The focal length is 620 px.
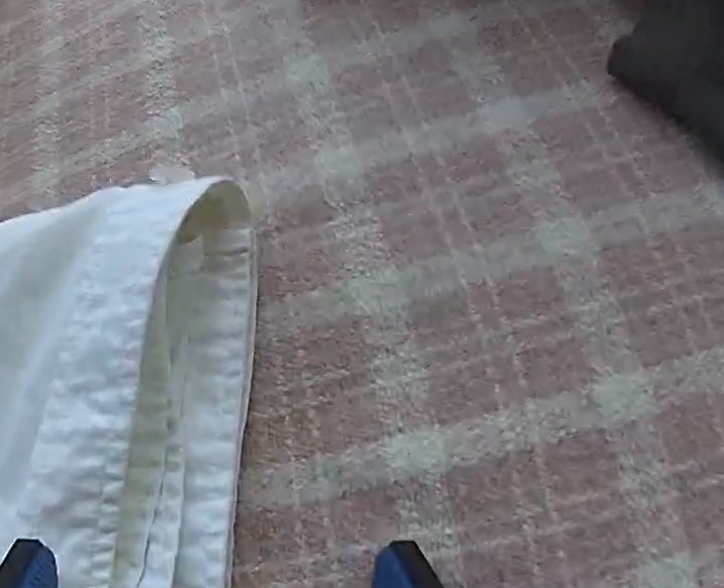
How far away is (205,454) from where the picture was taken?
12.3 centimetres

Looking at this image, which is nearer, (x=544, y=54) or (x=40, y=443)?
(x=40, y=443)

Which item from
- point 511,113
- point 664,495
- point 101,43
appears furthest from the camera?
point 101,43

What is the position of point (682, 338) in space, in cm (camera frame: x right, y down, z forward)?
(6.7, 0.7, 11.7)

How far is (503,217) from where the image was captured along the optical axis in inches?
5.42

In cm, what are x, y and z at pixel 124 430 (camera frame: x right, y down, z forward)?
(-4.5, 2.6, 11.2)

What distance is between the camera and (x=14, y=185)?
0.184 metres

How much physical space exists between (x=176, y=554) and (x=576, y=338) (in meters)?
0.092

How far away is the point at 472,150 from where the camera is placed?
0.147m

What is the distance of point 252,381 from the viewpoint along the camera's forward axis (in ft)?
0.440

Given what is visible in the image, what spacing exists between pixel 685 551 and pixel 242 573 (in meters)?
0.090

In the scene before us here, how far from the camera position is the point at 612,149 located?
5.46 inches

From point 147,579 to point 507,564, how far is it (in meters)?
0.071

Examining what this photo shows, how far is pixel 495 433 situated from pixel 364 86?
9.7 centimetres

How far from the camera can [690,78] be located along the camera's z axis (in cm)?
12.9

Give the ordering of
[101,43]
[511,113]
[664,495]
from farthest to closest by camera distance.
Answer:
[101,43], [511,113], [664,495]

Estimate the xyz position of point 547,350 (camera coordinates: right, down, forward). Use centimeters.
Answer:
(3.8, 1.0, 12.3)

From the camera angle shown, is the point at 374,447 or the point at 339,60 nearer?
the point at 374,447

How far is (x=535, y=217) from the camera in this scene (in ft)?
0.446

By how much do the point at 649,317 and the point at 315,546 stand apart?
83 mm

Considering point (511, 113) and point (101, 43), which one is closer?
point (511, 113)

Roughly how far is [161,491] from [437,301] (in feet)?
0.230

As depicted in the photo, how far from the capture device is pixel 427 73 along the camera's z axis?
160 millimetres
